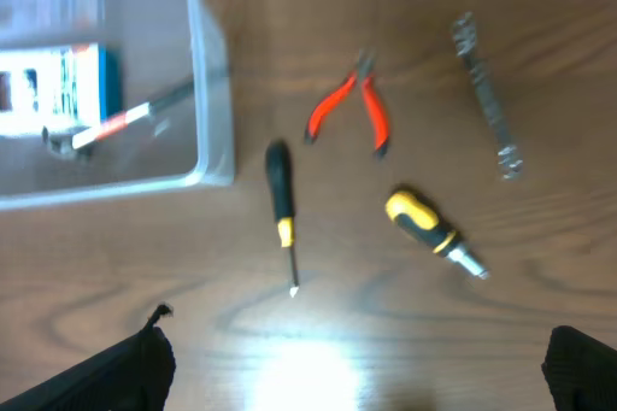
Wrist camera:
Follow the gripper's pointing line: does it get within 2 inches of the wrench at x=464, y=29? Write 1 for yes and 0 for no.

0

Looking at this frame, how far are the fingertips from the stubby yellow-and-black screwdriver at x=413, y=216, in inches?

10.7

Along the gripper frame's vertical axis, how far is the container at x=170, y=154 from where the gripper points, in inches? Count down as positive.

1.6

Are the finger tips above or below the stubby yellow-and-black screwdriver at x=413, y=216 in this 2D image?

below

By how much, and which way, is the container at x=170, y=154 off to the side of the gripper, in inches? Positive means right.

-7.7

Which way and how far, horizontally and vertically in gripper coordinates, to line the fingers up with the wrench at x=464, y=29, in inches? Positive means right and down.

[4.2, -3.1]

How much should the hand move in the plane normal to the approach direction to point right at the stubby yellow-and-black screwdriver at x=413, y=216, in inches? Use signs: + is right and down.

[2.0, 3.1]

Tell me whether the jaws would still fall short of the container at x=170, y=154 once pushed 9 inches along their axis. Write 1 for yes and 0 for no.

1

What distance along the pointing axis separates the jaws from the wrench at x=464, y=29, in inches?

14.3

